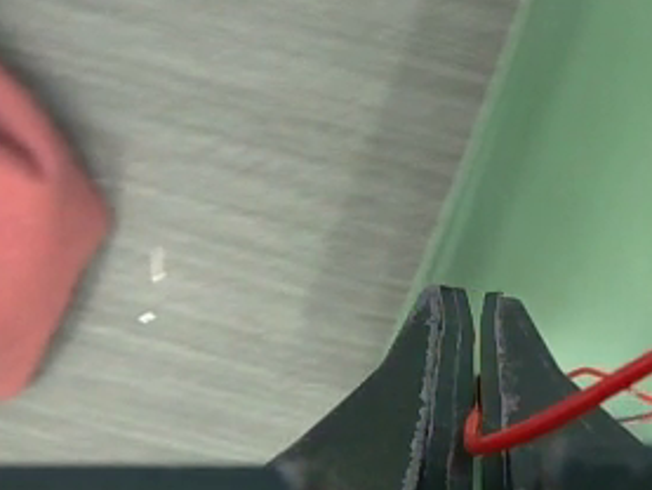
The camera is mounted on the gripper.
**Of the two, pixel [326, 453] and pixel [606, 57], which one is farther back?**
Pixel [606, 57]

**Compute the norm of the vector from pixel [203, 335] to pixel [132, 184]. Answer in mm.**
54 mm

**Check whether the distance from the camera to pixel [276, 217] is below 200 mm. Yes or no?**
No

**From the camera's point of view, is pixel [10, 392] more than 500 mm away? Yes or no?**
No

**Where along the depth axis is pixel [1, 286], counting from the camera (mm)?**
295 mm

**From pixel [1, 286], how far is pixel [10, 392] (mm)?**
44 mm

